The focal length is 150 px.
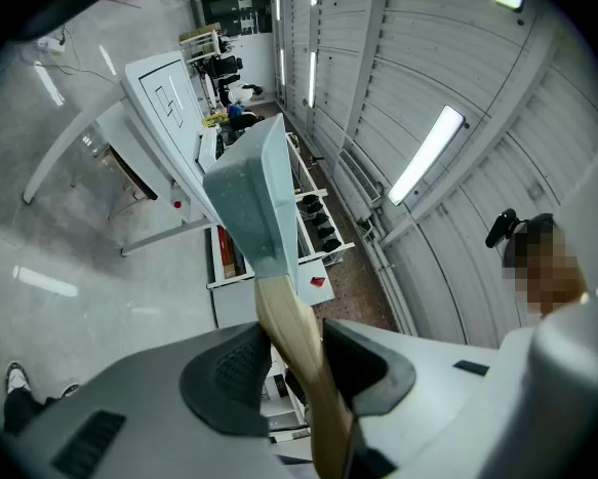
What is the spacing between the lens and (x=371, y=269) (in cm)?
257.4

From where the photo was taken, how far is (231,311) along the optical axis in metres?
1.676

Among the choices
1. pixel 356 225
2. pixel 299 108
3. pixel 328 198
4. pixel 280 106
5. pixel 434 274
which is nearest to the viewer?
pixel 434 274

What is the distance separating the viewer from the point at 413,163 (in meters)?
1.309

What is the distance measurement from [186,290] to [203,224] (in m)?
1.028

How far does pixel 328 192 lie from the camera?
10.756 ft

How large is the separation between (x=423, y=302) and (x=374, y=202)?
5.787 ft

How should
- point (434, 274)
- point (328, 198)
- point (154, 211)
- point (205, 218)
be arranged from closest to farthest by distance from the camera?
point (205, 218) → point (154, 211) → point (434, 274) → point (328, 198)

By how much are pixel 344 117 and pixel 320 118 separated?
1.143m

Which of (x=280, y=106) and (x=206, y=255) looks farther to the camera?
(x=280, y=106)

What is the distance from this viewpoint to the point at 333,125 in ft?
10.149

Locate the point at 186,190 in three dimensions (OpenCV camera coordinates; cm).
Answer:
(-43.7, -19.7, 50.7)

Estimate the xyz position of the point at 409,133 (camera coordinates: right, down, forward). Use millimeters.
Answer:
(1407, -1353, 1517)

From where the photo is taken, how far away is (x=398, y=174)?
6.402 ft

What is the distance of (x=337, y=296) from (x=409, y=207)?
171.0cm

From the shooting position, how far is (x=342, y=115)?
2.660m

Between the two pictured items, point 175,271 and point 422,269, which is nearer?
point 175,271

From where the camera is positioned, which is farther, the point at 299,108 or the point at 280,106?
the point at 280,106

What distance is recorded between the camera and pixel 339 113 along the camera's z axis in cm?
270.7

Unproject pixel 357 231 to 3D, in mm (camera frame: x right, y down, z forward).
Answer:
(1092, -158, 2796)

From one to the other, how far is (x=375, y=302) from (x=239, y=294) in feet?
6.998

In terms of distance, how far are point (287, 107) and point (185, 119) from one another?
19.305 ft

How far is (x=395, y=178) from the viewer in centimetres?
204.0
